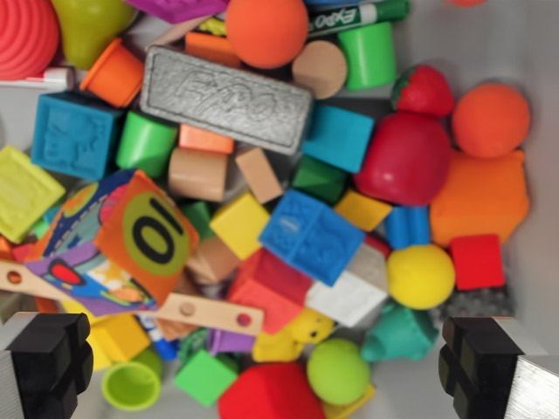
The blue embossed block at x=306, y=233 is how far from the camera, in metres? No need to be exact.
About 0.34 metres
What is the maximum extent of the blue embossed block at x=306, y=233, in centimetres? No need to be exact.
About 7 centimetres
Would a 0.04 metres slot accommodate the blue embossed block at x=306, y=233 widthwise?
No
